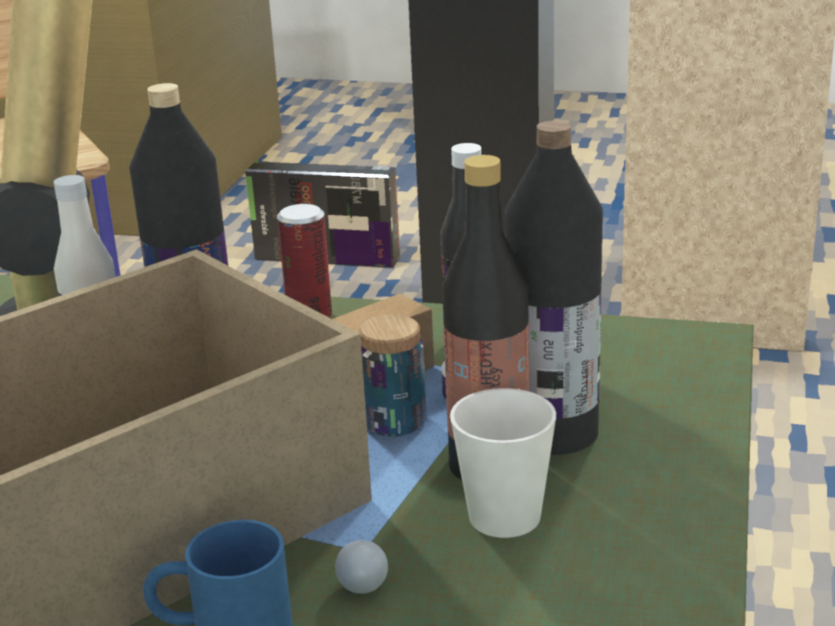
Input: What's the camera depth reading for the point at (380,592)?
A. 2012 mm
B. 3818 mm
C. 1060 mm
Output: C
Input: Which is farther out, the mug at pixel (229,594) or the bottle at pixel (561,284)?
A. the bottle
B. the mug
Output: A
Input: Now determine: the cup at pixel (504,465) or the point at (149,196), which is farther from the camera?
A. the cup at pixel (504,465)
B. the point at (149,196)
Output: B
